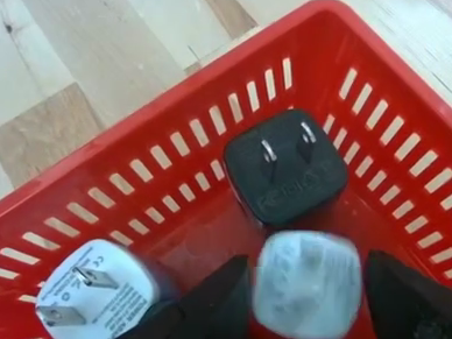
the black plug block located at (284, 166) grasp width: 1.3 in
range to the blurred pale rounded charger located at (303, 283): 3.9 in
real distance the black plug block located at (284, 166) to the blurred pale rounded charger located at (303, 283): 1.5 in
